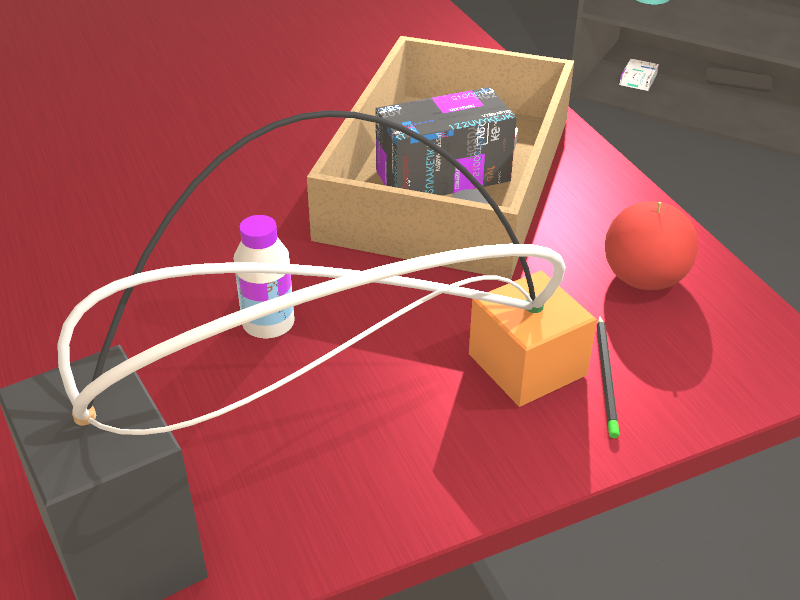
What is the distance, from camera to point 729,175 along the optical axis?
7.098 feet

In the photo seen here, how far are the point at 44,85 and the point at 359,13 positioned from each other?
1.388 ft

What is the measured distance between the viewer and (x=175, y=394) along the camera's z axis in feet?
2.765

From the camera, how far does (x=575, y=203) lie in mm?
1049

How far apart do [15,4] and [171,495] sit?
1.000 meters

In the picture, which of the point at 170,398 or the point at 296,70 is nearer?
the point at 170,398

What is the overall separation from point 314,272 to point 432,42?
0.561 meters

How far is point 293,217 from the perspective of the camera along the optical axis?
1.029 meters

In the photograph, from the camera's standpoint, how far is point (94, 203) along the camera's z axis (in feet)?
3.432

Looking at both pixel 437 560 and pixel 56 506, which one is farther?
pixel 437 560

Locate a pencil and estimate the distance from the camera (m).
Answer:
[607, 380], 0.846 m

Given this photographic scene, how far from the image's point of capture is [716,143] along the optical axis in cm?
225.9

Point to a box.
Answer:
[454,129]

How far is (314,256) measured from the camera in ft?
3.220

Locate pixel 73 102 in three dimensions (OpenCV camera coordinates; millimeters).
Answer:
(-384, -232, 1199)

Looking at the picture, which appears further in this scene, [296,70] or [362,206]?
[296,70]

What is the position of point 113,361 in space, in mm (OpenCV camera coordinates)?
(-189, 41, 675)

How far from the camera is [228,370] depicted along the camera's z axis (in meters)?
0.864

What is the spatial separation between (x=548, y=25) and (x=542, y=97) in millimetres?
1632
